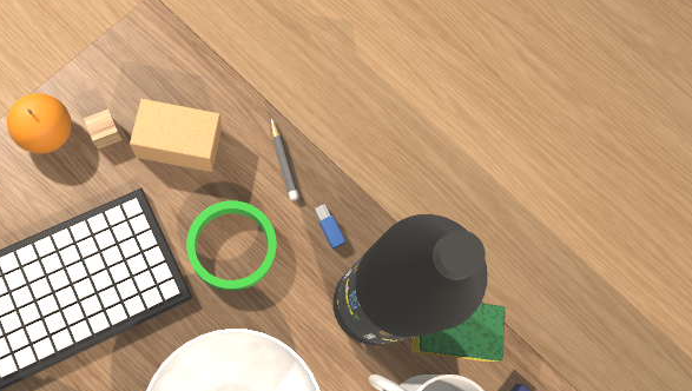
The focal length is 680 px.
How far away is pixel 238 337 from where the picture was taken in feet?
2.170

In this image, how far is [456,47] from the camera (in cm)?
159.1

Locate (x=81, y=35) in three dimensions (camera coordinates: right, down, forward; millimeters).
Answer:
(-578, -350, 1470)

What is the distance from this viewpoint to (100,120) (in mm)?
713

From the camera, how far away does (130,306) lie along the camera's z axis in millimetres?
679

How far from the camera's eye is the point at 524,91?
1586mm

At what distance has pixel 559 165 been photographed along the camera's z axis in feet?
5.088

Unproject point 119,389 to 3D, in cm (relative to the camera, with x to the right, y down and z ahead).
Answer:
(-22.7, 19.5, 67.3)

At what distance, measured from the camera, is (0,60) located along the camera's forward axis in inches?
56.29

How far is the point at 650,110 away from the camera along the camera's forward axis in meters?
1.620

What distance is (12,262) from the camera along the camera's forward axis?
0.673 m

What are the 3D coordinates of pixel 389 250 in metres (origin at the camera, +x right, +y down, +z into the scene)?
(0.031, 0.040, 0.494)
